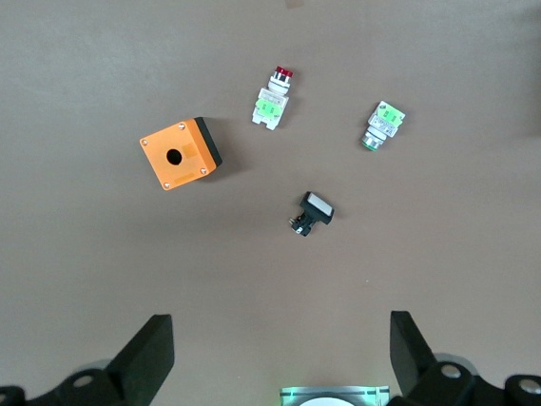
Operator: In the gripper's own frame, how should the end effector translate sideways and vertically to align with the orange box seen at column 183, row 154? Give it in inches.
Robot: left 6.1 and up 2.8
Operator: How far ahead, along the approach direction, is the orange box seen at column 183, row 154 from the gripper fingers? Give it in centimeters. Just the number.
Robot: 32.8
